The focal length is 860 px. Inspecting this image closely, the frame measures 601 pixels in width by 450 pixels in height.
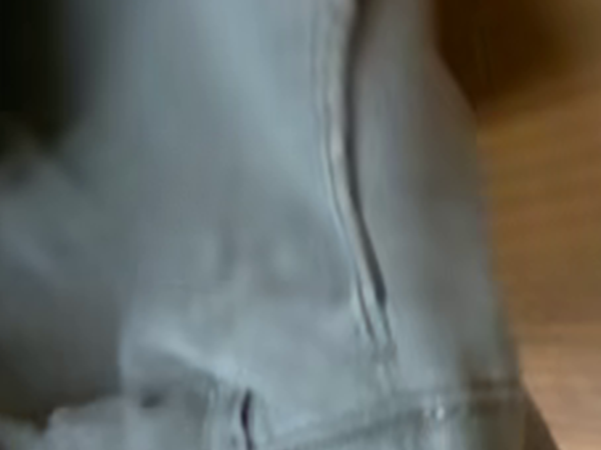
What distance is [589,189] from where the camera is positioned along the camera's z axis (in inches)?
10.45

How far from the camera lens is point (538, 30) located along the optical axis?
0.278m

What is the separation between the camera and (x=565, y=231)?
0.890 ft

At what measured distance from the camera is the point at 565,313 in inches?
10.68
